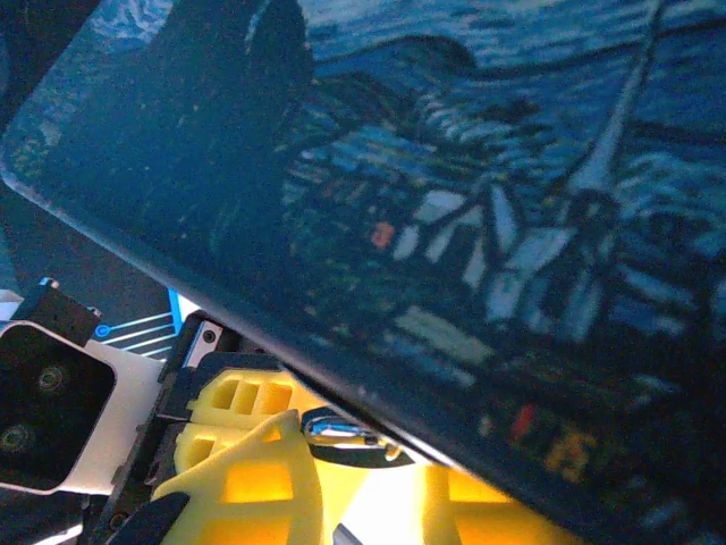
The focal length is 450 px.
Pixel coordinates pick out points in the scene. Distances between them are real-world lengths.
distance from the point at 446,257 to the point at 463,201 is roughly 1cm
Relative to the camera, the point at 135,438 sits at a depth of 16cm.
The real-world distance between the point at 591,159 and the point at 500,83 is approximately 2cm.
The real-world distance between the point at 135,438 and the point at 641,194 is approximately 18cm.
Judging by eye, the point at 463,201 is 7cm from the camera.
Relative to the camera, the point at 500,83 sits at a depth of 7cm.
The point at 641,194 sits 7cm from the camera.
